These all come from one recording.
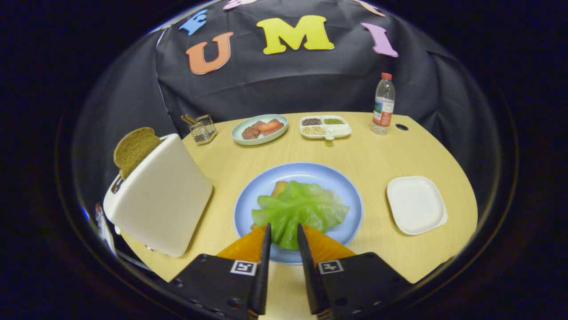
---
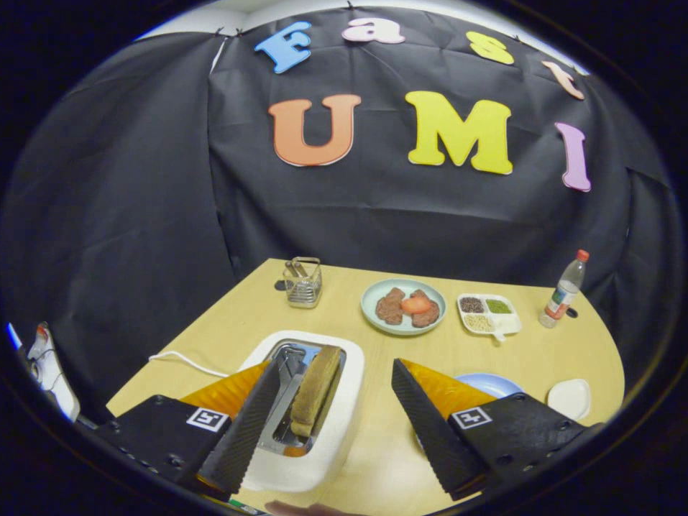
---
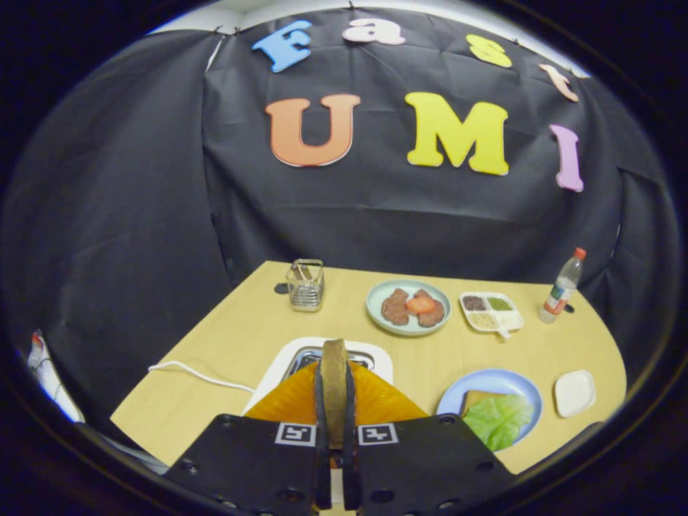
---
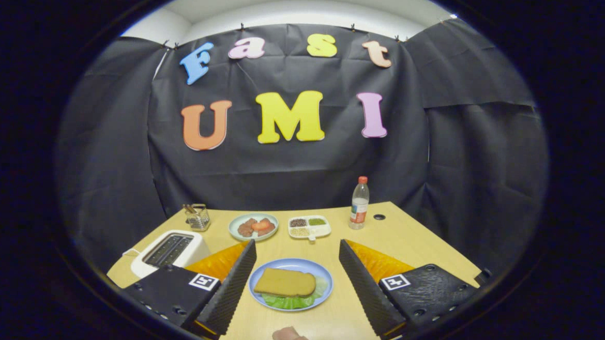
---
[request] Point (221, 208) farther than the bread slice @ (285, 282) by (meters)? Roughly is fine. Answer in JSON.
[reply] {"value_m": 0.57}
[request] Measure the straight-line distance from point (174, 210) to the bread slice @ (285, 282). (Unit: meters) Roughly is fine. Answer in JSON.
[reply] {"value_m": 0.95}
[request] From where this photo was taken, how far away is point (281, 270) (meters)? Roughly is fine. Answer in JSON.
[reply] {"value_m": 0.34}
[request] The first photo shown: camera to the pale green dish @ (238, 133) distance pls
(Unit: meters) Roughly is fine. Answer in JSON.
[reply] {"value_m": 0.49}
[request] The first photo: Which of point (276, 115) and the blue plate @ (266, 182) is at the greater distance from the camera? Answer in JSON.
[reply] {"value": "point (276, 115)"}
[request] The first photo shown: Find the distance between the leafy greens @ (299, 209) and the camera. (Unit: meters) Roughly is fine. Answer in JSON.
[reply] {"value_m": 0.17}
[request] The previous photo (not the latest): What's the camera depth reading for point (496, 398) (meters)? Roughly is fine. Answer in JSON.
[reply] {"value_m": 0.23}
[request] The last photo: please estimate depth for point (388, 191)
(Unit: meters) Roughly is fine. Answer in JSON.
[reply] {"value_m": 0.93}
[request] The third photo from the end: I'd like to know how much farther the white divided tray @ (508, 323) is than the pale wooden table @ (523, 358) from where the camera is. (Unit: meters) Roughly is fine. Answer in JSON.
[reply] {"value_m": 0.10}
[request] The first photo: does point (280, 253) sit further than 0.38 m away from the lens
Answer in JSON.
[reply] {"value": false}
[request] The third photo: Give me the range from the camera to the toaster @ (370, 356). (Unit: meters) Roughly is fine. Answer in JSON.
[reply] {"value_m": 0.21}
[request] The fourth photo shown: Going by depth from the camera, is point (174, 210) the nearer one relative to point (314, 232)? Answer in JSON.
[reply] {"value": false}
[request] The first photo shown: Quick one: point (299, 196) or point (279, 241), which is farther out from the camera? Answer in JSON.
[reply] {"value": "point (299, 196)"}
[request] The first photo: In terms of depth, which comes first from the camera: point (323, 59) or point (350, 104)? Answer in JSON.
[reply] {"value": "point (323, 59)"}
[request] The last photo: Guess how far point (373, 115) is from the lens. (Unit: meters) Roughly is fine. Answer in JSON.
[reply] {"value_m": 0.83}
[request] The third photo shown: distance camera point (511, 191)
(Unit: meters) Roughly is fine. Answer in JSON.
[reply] {"value_m": 0.60}
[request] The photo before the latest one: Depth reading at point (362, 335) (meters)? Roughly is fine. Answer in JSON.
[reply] {"value_m": 0.45}
